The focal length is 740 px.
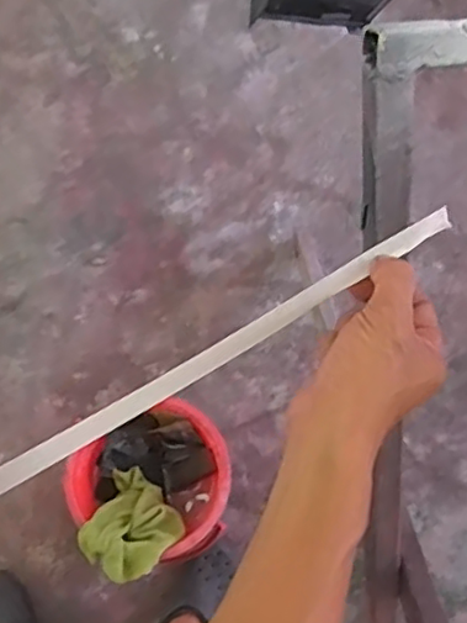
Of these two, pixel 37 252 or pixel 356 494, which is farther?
pixel 37 252

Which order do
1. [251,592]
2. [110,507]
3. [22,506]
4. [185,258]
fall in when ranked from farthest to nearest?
[185,258]
[22,506]
[110,507]
[251,592]

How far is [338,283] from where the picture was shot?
0.480 meters

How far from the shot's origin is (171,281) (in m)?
1.449

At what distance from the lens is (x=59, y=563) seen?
1.281 m

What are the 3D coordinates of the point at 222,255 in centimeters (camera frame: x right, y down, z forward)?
(-2.1, -10.7, 146.4)

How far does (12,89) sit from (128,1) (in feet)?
1.037

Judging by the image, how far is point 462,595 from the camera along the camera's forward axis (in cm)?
127.4

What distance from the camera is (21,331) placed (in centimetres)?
142.0

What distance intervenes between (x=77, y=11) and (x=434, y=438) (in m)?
1.160

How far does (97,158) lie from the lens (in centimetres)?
152.6

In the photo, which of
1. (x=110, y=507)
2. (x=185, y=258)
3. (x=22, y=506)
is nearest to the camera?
(x=110, y=507)

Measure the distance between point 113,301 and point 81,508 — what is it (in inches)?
17.96

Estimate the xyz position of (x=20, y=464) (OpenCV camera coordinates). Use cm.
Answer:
(-12.9, 9.3, 44.5)

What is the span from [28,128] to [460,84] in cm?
89.2

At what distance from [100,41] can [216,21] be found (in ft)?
0.812

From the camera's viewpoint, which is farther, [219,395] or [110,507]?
[219,395]

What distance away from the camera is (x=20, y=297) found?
1.448 meters

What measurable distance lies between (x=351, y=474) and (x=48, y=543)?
1032 mm

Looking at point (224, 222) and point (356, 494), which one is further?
point (224, 222)

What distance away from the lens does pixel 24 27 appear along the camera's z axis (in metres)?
1.631

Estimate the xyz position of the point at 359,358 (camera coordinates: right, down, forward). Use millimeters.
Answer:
(73, 28, 426)

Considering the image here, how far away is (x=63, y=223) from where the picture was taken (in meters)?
1.483
